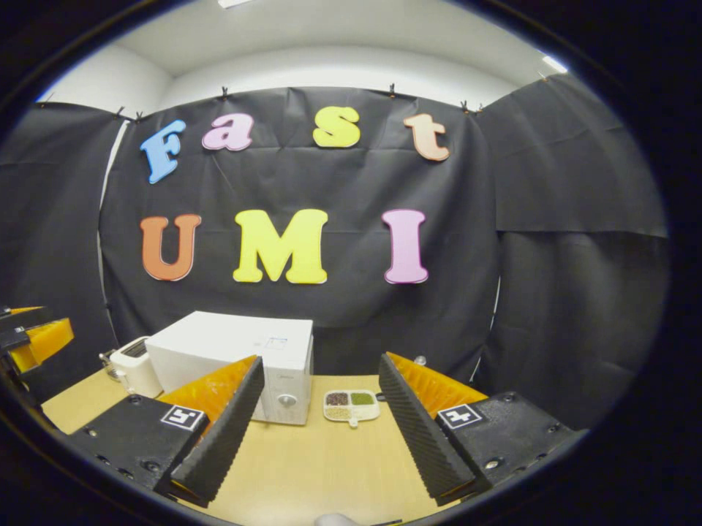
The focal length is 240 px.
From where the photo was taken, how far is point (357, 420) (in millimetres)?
493

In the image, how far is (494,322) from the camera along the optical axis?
0.873 meters

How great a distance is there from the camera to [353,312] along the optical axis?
2.807ft

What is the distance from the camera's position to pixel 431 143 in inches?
33.66

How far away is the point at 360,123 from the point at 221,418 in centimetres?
107.4

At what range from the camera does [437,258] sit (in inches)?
34.29

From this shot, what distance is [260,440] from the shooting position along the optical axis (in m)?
0.374

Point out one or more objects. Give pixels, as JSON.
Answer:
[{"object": "table", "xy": [318, 467]}]

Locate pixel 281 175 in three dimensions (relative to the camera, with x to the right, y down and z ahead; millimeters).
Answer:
(-256, -385, 812)

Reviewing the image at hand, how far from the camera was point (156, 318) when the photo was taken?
2.385 feet

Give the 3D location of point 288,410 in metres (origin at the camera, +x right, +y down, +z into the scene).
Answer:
(-0.130, 0.391, 0.429)

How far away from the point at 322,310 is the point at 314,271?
0.167 metres

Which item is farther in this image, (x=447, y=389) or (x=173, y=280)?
(x=173, y=280)

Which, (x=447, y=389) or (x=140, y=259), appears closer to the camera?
(x=447, y=389)

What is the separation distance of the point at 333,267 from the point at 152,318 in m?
0.847

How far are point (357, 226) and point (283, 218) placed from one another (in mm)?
278

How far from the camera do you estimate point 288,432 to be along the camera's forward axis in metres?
0.429

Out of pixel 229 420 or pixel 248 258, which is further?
pixel 248 258
